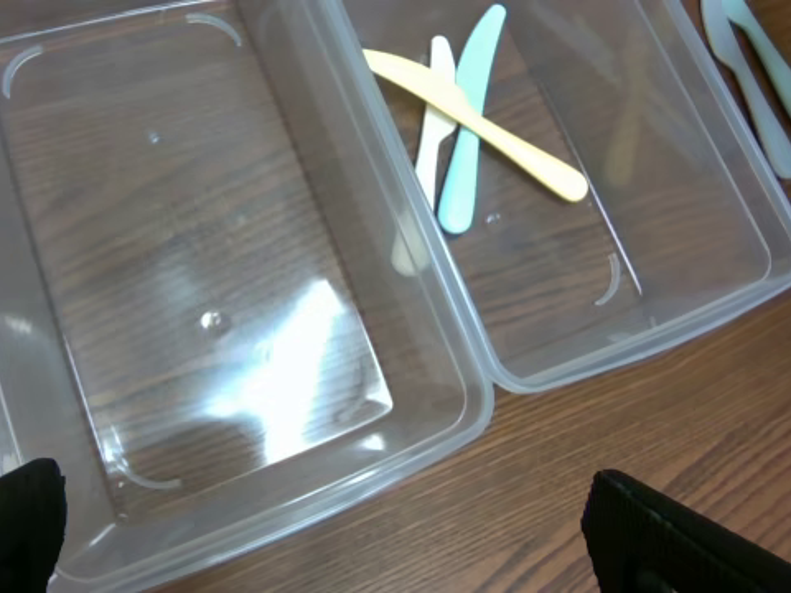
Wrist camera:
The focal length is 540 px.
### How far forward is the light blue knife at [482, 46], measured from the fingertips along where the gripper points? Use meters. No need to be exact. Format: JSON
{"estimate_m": 0.33}

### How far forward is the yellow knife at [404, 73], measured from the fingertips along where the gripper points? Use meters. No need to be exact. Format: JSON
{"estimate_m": 0.30}

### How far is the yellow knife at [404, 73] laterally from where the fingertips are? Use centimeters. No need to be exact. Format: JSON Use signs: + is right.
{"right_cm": 5}

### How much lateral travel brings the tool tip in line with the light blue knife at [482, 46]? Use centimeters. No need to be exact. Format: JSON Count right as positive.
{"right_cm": 10}

